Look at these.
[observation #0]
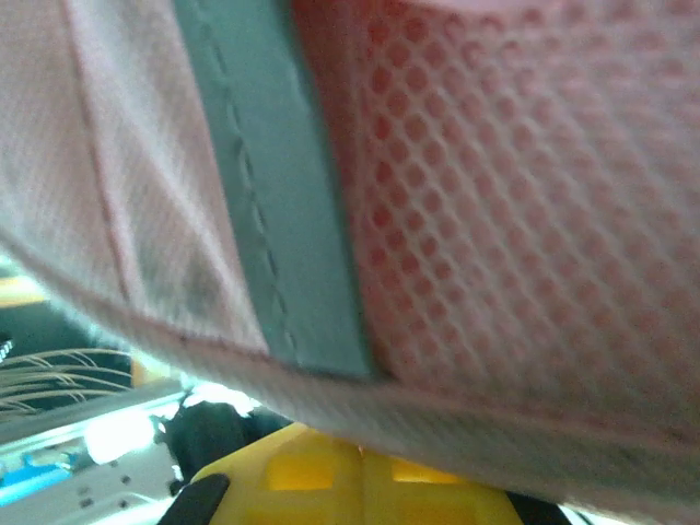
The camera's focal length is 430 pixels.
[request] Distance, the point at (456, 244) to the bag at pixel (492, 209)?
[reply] It comes to 0.7 centimetres.
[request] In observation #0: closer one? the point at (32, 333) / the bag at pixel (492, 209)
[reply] the bag at pixel (492, 209)
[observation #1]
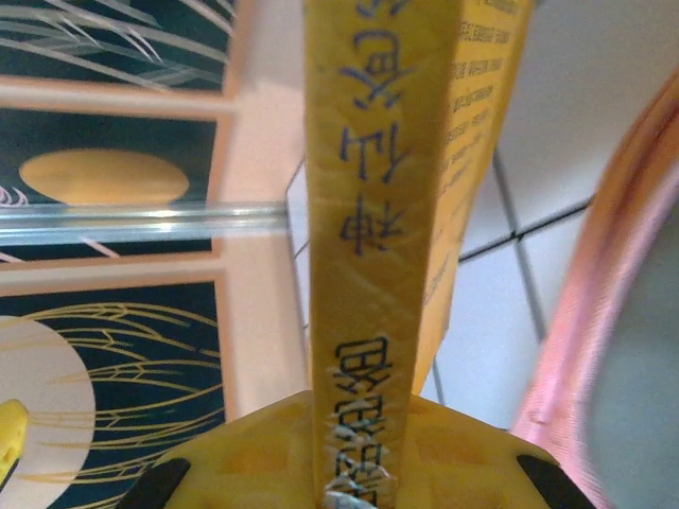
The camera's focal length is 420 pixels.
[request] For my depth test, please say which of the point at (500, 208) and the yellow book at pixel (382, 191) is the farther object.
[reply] The point at (500, 208) is the farther one.
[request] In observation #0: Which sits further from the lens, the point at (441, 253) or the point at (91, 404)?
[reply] I think the point at (91, 404).
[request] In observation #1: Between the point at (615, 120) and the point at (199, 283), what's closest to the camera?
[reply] The nearer one is the point at (615, 120).
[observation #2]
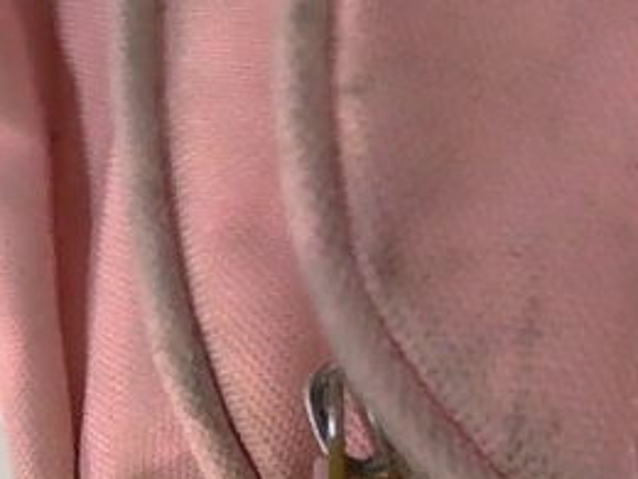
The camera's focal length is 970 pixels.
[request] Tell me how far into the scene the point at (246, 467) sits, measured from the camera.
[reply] It's 9.4 centimetres away.
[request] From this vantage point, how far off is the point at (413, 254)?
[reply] That's 7.9 centimetres.
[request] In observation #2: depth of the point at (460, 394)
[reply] Somewhere near 7.7 centimetres.
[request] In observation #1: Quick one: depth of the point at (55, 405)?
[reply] It's 52.1 centimetres away.
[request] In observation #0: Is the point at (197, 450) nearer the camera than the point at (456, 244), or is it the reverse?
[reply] Pretty sure it's the point at (456, 244).
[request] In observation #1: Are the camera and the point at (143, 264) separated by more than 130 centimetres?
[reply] No
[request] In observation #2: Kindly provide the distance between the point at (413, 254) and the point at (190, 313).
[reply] About 2.5 centimetres, straight-line.
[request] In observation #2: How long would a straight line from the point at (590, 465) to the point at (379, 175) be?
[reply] 2.8 centimetres
